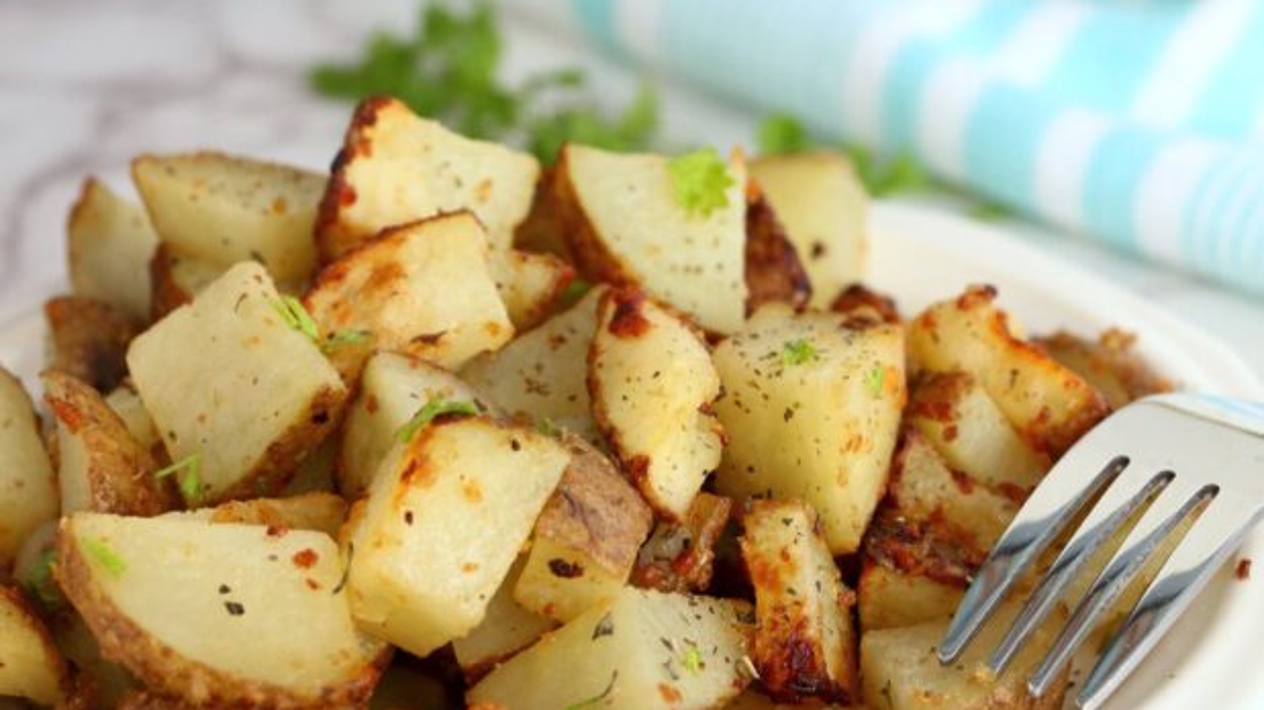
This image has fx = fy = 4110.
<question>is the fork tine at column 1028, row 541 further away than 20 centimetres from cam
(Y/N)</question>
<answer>Y.</answer>
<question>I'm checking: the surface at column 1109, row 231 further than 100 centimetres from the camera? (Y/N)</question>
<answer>N.</answer>
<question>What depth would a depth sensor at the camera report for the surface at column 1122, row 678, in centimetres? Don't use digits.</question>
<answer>Forty-four centimetres.</answer>
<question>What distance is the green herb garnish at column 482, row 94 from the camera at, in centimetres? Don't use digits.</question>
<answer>Sixty-three centimetres.</answer>
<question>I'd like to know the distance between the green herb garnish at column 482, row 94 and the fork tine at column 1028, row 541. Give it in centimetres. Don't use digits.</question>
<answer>Nineteen centimetres.</answer>
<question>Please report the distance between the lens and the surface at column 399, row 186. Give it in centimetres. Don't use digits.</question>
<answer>Forty-seven centimetres.</answer>
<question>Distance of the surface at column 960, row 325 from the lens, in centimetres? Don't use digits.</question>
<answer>Forty-eight centimetres.</answer>
